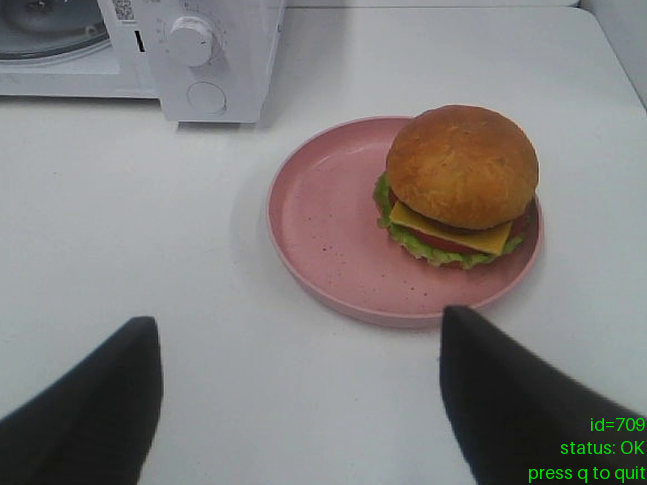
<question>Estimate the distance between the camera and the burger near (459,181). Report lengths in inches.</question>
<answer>14.5 inches</answer>
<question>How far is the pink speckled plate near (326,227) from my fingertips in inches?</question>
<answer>13.4 inches</answer>
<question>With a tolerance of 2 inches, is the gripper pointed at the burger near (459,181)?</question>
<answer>no</answer>
